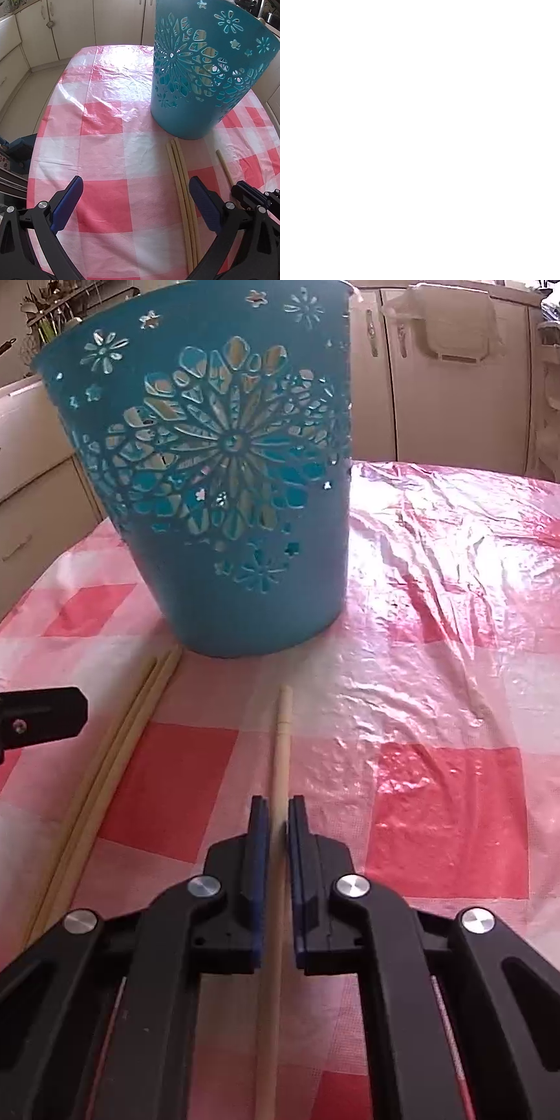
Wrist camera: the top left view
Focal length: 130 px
From the viewpoint of this photo, the pink checked tablecloth at 101,163 is 14.0 cm away.
As the crow flies, point 207,170 to point 34,163 is 21.8 cm.
Seen from the camera, point 202,210 lies at a depth of 8.1 cm.
The pink checked tablecloth at 101,163 and the blue cut-out plastic basket at 202,81 are 12.7 cm apart.
The distance from the camera to the blue cut-out plastic basket at 202,81 is 8.7 cm.
The distance from the camera to point 34,163 is 12.4 cm.
